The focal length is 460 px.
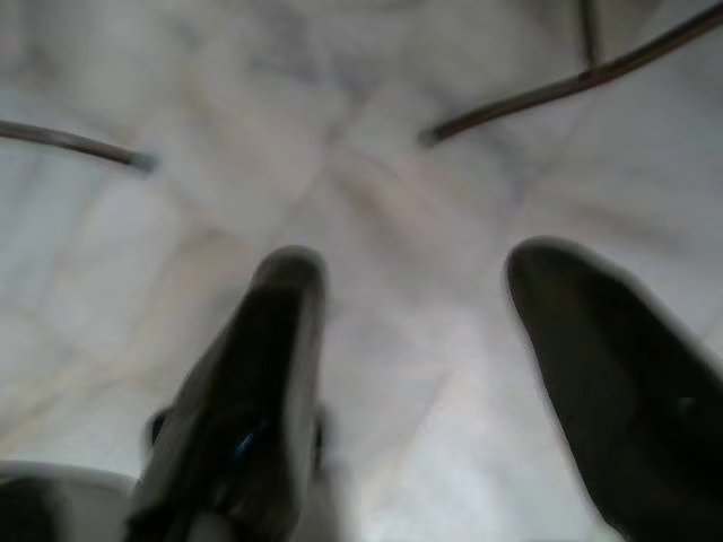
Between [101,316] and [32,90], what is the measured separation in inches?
18.70

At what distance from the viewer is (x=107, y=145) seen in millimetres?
740

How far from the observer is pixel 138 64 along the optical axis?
0.805 m

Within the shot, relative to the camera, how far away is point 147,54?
809 millimetres

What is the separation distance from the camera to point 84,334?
618mm

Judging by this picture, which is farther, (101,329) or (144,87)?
(144,87)

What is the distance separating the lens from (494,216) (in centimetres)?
66.2

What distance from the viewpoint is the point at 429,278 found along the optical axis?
0.644m

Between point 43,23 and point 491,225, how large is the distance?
0.882 metres

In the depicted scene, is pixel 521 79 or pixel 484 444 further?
pixel 521 79

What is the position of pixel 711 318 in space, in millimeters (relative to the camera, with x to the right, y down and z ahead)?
(531, 80, 686)

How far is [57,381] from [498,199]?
0.665 metres

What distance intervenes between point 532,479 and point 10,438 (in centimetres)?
69.4

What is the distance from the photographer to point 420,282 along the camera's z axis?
64.3cm

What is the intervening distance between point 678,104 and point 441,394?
2.204 ft

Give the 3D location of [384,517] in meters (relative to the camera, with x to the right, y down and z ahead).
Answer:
(0.031, 0.333, 0.599)

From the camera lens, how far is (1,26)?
831mm

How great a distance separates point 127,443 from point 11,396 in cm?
16.8

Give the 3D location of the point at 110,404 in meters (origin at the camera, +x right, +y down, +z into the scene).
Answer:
(-0.336, 0.185, 0.605)

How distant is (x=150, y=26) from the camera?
2.698 ft

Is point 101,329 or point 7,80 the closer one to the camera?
point 101,329
